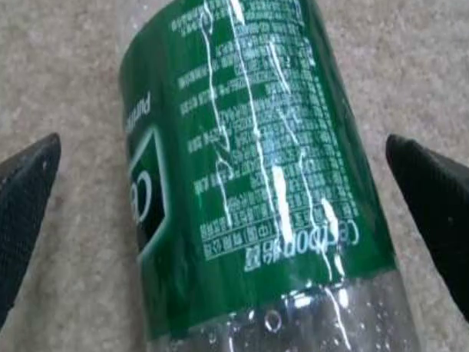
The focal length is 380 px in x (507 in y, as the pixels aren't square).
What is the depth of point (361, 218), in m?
0.10
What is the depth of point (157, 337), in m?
0.10
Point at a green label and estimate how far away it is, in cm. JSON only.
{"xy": [255, 204], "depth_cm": 9.2}
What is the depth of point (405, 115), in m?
0.16
